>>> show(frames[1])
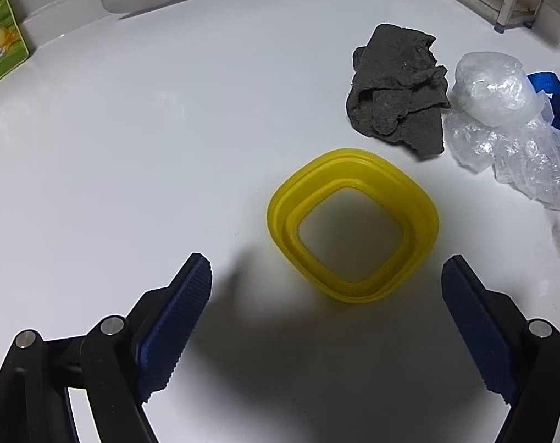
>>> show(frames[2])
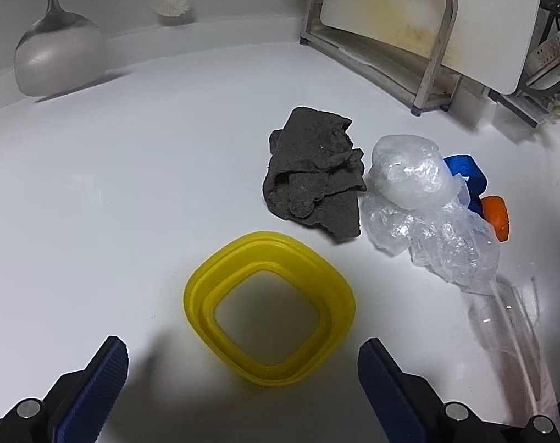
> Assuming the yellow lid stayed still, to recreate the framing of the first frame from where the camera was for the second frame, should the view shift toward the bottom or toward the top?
toward the bottom
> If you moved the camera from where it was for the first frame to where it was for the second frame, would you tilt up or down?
up
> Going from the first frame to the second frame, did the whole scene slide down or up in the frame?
down
